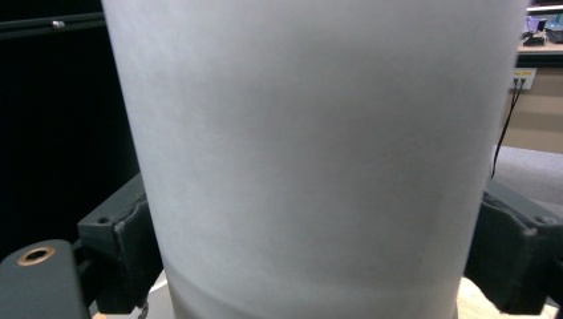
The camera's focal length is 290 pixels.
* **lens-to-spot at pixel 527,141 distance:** 1233 mm.
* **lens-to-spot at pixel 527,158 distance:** 1625 mm.
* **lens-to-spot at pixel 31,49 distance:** 756 mm.
